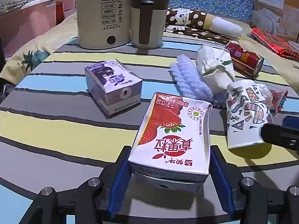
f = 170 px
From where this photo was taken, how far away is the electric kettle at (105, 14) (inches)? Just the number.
11.8
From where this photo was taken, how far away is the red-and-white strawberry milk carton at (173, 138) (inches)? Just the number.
4.4
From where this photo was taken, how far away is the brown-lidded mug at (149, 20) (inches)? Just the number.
11.5
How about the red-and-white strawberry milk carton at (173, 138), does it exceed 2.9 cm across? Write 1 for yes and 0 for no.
1
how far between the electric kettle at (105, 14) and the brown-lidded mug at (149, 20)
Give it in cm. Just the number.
10.1
